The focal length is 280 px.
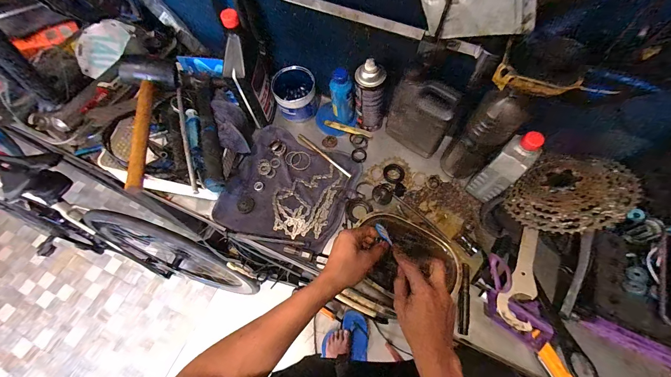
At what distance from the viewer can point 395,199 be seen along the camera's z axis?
0.629m

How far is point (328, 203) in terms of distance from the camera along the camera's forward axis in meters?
0.623

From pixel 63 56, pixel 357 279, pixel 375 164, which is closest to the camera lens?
pixel 357 279

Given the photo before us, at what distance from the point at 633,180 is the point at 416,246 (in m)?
0.374

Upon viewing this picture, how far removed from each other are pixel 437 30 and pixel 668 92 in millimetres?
414

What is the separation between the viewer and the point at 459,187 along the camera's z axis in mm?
627

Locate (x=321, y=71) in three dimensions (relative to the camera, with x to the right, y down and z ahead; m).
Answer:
(-0.031, -0.264, 0.638)

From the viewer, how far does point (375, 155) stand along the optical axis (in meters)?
0.669

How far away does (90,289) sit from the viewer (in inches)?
54.52

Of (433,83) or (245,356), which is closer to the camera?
(245,356)

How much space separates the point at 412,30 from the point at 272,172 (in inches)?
16.09

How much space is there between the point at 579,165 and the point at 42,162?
3.992 ft

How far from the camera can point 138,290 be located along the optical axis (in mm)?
1362

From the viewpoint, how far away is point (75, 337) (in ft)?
4.266

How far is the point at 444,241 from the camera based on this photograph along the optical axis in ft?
1.877

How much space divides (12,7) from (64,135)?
1.612ft

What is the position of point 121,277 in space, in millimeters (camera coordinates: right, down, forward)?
(-1046, 435, 1385)

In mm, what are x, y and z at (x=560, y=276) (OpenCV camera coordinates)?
(435, 170, 549)

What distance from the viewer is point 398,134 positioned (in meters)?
0.667

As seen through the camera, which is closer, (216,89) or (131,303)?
(216,89)

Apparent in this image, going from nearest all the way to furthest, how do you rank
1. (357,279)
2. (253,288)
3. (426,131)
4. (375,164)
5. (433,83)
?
(357,279)
(433,83)
(426,131)
(375,164)
(253,288)

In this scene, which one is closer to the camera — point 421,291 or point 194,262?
point 421,291

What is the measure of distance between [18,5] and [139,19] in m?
0.354
